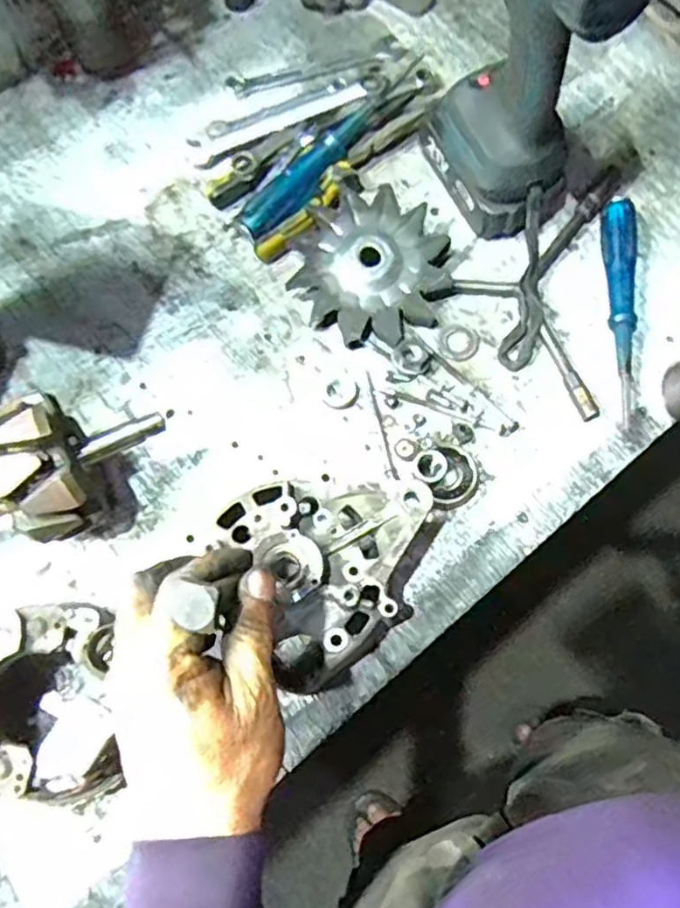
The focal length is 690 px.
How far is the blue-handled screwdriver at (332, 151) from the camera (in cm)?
55.2
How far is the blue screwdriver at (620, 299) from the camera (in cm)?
52.2
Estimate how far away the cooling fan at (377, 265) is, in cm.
52.4
